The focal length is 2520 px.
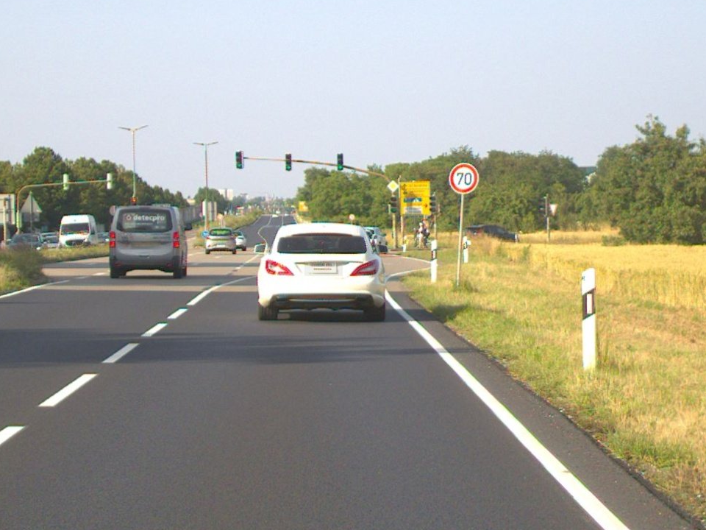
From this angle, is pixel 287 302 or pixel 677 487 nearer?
pixel 677 487

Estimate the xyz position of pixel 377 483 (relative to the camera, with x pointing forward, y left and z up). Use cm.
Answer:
(1467, -14, -126)

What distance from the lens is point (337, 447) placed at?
1707 cm

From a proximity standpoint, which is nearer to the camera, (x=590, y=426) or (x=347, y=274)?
(x=590, y=426)

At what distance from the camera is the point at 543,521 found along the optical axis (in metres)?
12.6

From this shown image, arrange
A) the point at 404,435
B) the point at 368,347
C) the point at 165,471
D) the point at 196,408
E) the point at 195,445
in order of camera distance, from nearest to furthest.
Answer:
1. the point at 165,471
2. the point at 195,445
3. the point at 404,435
4. the point at 196,408
5. the point at 368,347

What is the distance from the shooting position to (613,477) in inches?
605

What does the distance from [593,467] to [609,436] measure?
2.91m

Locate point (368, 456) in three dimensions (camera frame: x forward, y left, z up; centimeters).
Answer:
(1596, -10, -120)

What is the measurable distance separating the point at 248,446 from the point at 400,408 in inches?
139

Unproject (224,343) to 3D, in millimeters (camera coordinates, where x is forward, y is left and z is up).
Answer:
(29849, 1520, -925)

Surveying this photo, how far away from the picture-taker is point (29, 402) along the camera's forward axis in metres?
20.3

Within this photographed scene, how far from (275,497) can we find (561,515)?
169 centimetres

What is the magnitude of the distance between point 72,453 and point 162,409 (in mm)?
3649

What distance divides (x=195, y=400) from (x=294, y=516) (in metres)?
7.78

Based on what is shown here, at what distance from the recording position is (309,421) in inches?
728

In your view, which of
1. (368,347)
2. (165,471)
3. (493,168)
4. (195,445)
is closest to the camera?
(165,471)

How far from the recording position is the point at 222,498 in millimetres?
13736

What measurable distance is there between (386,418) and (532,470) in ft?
13.0

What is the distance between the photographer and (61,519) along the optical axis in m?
12.7

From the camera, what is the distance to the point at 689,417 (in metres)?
19.5

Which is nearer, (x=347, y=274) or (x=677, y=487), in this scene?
(x=677, y=487)

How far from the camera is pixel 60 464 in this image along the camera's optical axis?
609 inches
